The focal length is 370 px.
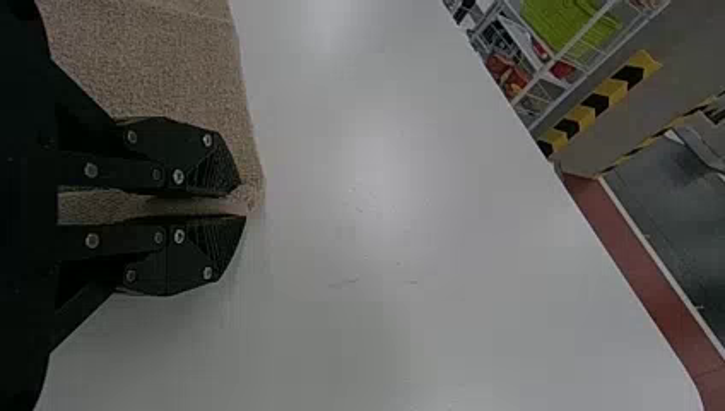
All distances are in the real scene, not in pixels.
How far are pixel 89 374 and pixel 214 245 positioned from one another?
0.06 m

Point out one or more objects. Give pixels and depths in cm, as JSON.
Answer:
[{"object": "towel", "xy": [163, 69], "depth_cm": 22.6}]

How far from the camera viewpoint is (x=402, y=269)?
0.24 meters

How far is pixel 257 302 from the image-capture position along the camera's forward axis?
0.599ft

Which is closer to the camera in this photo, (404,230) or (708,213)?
(404,230)

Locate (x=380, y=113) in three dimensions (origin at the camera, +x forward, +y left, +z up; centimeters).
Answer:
(33.4, -1.1, 8.1)

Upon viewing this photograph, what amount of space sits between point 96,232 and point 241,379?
89 millimetres

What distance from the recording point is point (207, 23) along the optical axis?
269 millimetres

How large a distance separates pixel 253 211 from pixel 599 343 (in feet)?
0.92

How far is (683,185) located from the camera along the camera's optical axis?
12.707 feet

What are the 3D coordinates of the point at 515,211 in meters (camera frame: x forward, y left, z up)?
(0.345, -0.137, -0.007)

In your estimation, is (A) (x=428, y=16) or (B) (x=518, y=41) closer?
(A) (x=428, y=16)

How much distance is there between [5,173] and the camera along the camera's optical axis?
85mm

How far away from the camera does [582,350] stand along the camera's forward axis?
27.6 centimetres

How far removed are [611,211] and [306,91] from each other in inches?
112.43

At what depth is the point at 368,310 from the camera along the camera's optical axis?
21.0cm

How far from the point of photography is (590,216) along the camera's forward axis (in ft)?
7.69

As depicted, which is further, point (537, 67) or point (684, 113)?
point (684, 113)
